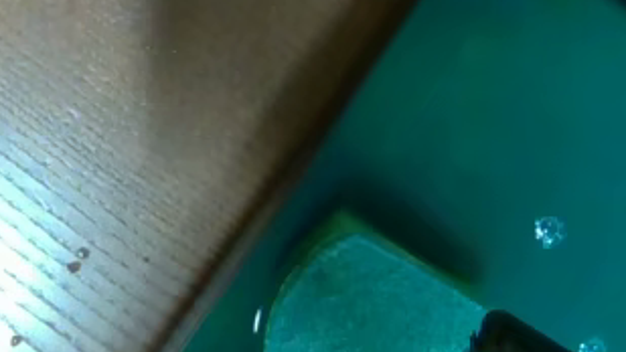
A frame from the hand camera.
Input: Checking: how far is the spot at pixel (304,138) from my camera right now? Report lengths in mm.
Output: 242 mm.
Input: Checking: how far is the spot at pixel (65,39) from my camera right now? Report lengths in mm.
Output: 213 mm.
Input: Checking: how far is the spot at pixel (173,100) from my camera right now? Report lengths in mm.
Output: 227 mm.
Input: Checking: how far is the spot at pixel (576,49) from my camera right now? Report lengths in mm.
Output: 263 mm.
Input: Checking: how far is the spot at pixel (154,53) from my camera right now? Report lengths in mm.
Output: 222 mm.
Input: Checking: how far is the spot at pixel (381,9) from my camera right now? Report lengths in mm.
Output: 242 mm.
